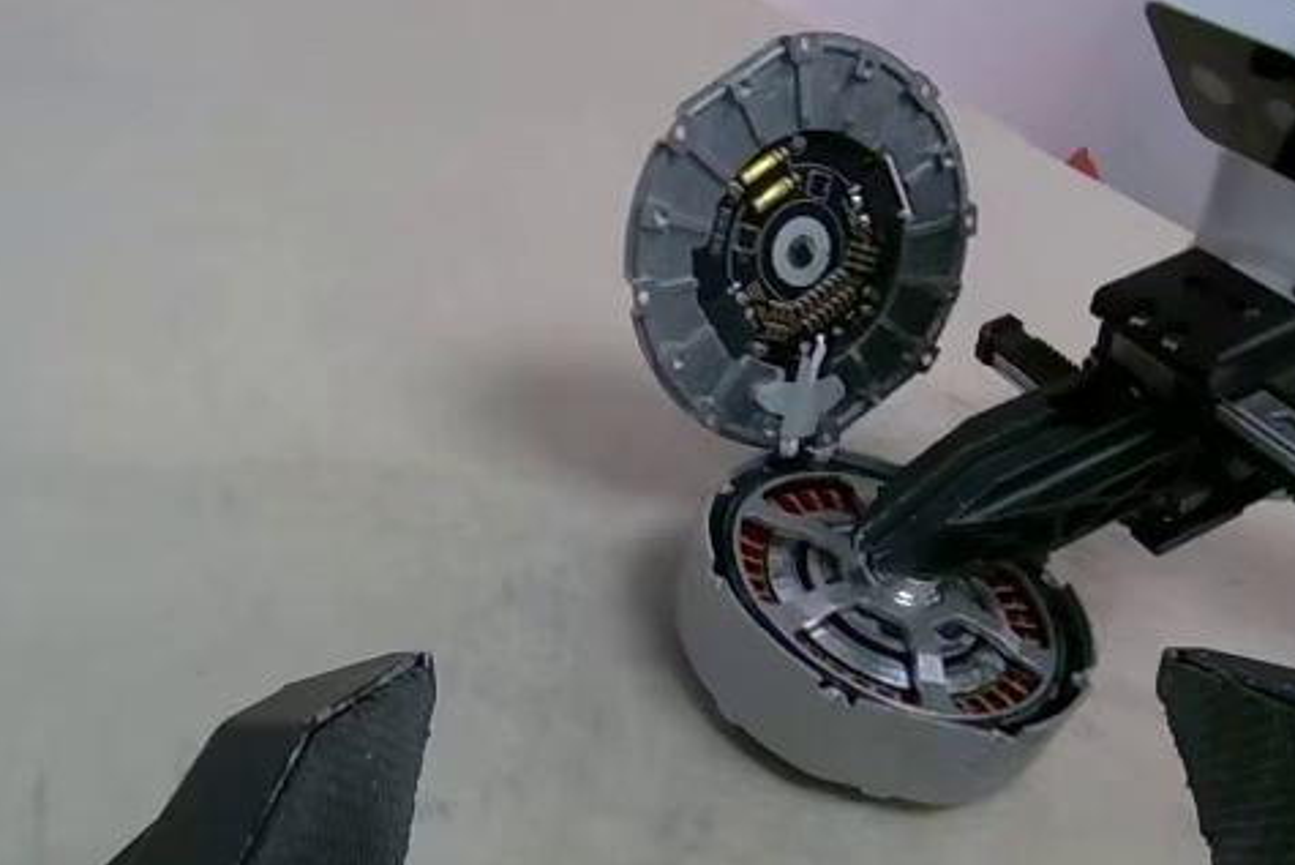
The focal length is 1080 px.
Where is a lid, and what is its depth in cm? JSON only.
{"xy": [800, 222], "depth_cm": 24.1}
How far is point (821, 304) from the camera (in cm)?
25.2
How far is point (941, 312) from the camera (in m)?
0.263
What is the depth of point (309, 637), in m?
0.217
